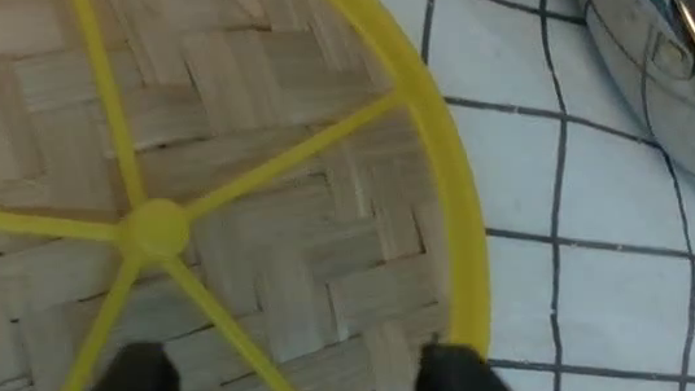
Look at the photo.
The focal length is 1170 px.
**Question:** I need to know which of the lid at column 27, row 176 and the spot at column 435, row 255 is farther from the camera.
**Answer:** spot at column 435, row 255

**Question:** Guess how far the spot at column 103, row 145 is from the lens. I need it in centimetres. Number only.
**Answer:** 26.1

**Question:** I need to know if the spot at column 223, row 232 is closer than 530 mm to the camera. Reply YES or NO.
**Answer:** YES

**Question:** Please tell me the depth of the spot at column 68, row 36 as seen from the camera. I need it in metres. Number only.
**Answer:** 0.268

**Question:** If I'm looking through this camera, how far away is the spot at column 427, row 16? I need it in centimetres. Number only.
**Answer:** 35.4

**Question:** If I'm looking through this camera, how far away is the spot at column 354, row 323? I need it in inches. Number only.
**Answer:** 11.3

